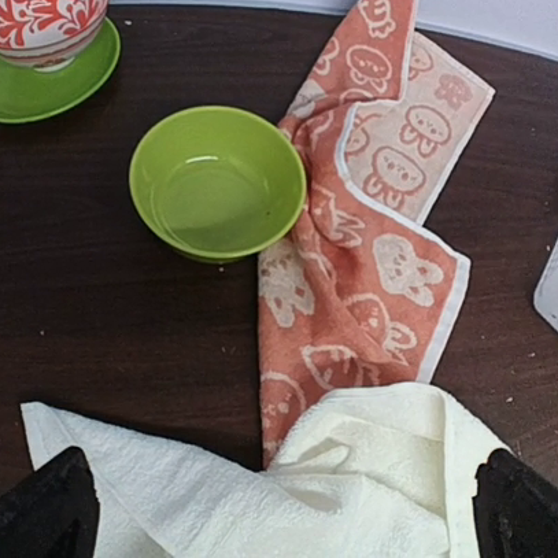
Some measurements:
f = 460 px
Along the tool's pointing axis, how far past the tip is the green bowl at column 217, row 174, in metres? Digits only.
0.258
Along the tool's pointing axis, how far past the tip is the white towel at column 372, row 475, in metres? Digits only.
0.119
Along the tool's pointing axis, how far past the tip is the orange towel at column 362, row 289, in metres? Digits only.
0.213
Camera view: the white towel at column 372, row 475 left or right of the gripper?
right
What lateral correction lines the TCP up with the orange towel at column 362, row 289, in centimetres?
right by 5.3
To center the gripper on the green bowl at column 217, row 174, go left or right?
left
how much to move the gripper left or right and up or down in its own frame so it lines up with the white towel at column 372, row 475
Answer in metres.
right by 0.056 / down by 0.159
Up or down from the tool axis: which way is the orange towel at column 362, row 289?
down
